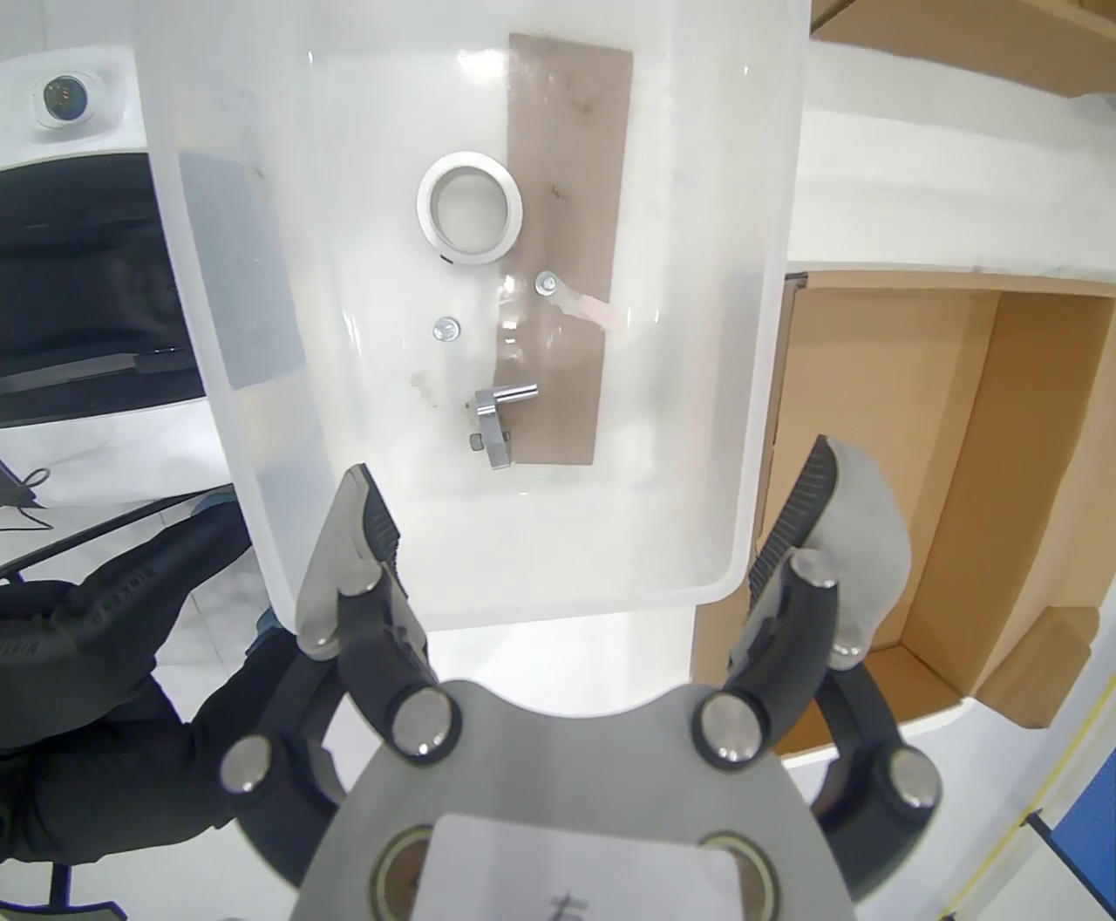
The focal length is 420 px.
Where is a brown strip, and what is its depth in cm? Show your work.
Location: (567, 174)
Edge pixels: (534, 463), (572, 42)
Apparent size = sqrt((572 - 534)^2 + (463 - 42)^2) = 423 px
Physical size ≈ 21.6 cm
Distance from the camera = focal length * physical size / apparent size = 420 * 21.6 / 423 = 21.4 cm
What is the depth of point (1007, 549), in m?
0.283
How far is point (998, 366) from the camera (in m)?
0.275
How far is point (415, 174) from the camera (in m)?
0.198
